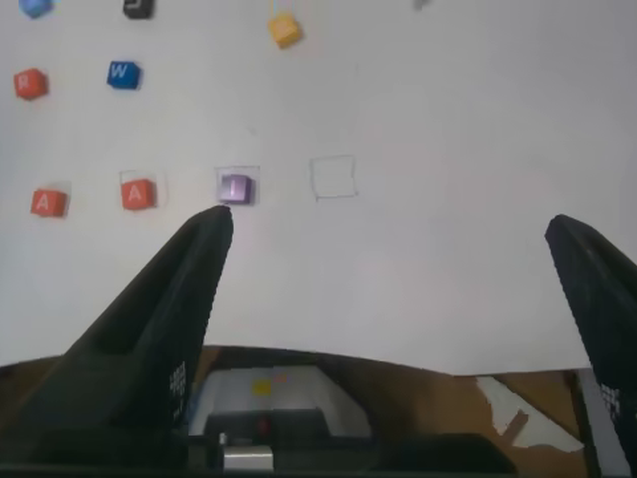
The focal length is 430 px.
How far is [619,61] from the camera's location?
43.9cm

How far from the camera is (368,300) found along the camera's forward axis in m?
0.454

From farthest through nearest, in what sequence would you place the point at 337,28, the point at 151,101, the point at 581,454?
the point at 581,454, the point at 151,101, the point at 337,28

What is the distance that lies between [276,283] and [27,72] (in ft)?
1.378

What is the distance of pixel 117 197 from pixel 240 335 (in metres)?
0.227

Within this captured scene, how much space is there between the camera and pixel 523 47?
0.463 meters

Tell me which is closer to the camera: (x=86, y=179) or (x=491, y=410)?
(x=86, y=179)

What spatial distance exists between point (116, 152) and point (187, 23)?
0.604 ft

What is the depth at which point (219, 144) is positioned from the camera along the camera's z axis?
0.519 meters

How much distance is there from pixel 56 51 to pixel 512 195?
23.56 inches

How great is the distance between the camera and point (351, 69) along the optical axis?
501mm

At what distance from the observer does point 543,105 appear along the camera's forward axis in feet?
1.472

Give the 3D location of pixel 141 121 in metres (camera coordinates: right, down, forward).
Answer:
(-0.215, -0.143, 0.546)

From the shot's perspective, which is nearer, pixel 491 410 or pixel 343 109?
pixel 343 109

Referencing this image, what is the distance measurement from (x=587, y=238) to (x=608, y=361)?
0.105ft

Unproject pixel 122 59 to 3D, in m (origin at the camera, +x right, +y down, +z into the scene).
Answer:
(-0.246, -0.227, 0.566)

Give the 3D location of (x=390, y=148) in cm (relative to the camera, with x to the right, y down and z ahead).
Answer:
(8.1, -10.1, 47.6)

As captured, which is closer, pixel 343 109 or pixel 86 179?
pixel 343 109

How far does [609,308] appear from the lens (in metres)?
0.092

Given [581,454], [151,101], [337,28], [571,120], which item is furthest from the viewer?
[581,454]

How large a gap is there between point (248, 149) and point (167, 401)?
0.450 metres

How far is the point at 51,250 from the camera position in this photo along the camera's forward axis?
1.777 ft

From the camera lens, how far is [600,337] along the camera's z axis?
0.314 feet
